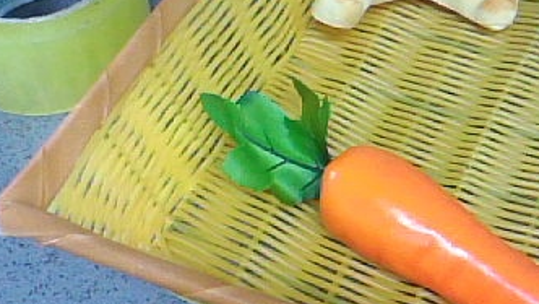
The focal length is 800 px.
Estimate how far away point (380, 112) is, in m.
0.384
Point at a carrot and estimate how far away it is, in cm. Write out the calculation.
Position in the image: (385, 208)
Edges: (401, 275), (449, 194)
Apparent size = √((449 − 401)² + (275 − 194)²) = 94 px
Real size ≈ 3.7 cm
Depth = focal length × real size ÷ apparent size = 800 × 3.7 ÷ 94 = 31.5 cm
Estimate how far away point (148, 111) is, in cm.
31.9
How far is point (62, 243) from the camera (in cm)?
26.0
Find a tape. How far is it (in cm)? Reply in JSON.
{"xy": [25, 51], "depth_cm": 37.1}
